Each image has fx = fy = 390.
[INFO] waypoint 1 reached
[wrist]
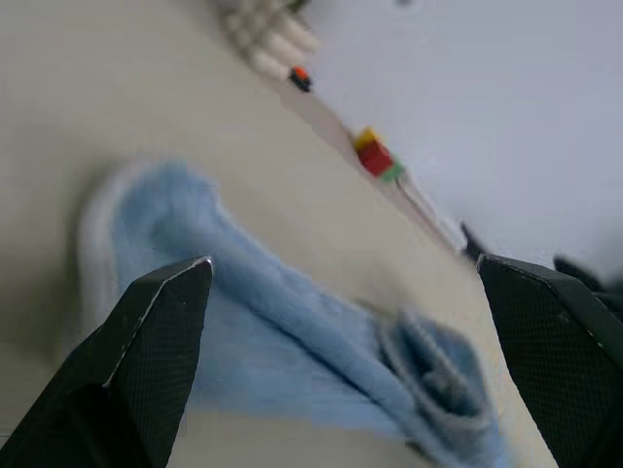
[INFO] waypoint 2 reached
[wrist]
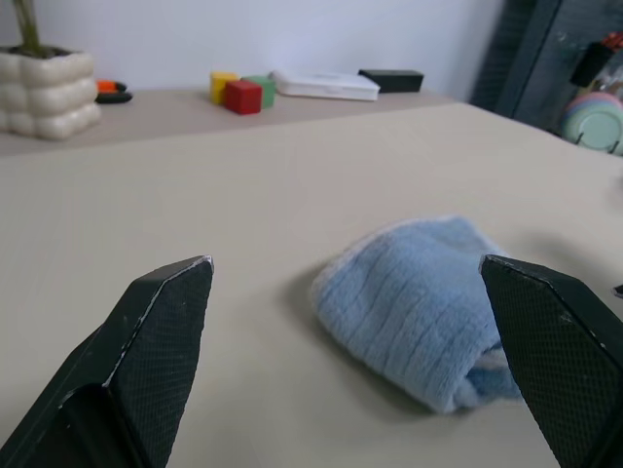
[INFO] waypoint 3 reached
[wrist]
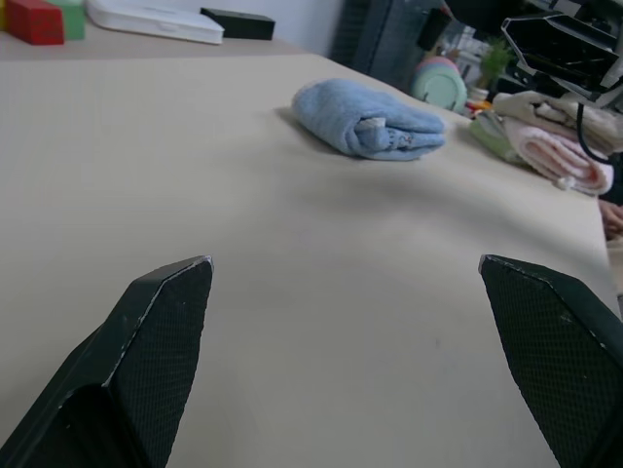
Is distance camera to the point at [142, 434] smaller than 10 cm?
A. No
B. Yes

B.

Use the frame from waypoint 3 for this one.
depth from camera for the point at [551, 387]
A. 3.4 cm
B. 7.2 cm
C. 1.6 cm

B.

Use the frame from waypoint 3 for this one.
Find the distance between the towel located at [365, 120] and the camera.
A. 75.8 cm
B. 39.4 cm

B.

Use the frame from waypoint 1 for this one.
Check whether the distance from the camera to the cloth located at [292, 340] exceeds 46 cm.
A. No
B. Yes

A.

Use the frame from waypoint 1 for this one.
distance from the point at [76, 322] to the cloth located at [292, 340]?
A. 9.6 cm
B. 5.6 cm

A.

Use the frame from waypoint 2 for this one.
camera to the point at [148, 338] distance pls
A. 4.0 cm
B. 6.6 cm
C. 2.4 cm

B.

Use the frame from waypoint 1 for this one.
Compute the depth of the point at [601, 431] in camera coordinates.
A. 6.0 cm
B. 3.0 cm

A.

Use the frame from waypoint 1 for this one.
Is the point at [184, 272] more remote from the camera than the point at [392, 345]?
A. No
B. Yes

A.

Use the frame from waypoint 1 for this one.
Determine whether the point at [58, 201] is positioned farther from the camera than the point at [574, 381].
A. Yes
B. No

A.

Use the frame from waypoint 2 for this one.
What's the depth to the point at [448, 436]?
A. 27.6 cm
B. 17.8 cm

B.

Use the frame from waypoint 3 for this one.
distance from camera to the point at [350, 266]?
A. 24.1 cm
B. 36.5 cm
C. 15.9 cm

A.

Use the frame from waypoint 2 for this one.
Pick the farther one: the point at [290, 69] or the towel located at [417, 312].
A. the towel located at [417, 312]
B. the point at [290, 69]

B.

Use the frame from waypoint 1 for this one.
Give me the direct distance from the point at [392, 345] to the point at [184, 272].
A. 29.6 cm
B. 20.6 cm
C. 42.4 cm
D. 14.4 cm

B.

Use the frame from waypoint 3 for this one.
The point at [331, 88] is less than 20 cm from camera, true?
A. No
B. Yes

A.

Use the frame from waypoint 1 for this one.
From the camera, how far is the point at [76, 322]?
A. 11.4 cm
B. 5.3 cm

A.

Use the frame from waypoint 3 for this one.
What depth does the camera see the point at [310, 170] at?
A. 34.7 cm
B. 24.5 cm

A.

